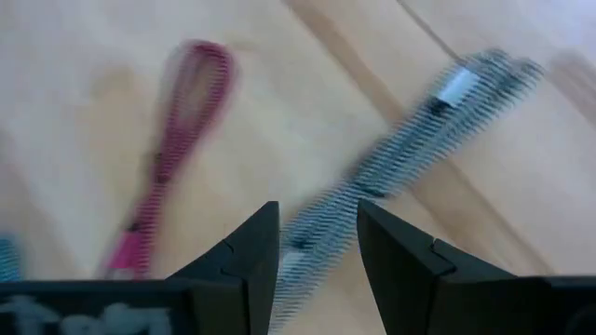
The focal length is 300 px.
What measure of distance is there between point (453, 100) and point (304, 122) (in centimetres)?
7.1

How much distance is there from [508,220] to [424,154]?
2.02 inches

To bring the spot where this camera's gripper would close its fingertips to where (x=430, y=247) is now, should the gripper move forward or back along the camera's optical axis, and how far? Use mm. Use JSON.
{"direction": "back", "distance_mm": 39}

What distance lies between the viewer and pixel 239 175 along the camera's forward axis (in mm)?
161

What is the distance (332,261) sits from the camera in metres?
0.149

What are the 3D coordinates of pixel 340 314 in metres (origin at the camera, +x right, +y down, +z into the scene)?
(0.022, 0.072, 0.147)

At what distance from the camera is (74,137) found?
0.179 metres

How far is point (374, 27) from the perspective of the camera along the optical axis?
158 mm

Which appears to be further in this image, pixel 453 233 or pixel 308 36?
pixel 308 36

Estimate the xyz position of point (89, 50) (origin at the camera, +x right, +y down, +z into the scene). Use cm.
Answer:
(-12.6, -7.0, 18.3)

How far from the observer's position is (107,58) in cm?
18.1

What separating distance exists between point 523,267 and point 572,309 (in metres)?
0.129

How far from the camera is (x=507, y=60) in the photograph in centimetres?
14.6

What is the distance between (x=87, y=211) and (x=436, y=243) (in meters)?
0.183

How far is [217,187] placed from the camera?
162 mm

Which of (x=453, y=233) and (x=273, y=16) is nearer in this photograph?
(x=453, y=233)

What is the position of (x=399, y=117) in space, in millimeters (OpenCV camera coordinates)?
(52, -24, 152)

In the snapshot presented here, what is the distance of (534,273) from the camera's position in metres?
0.136

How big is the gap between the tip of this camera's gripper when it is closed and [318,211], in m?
0.038

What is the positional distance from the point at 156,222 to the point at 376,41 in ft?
0.490

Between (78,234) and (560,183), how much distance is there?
25.0 cm

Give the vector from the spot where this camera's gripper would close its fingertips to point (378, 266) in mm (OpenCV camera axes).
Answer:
(13, 10, -23)

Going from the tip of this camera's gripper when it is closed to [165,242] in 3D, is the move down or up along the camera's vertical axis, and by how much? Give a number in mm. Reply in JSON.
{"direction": "down", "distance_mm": 23}

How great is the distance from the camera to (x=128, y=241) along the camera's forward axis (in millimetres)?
156

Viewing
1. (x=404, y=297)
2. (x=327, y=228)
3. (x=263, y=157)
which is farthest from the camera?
(x=263, y=157)

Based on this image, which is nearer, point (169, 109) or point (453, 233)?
point (453, 233)

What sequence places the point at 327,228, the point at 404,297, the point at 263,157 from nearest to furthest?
1. the point at 404,297
2. the point at 327,228
3. the point at 263,157
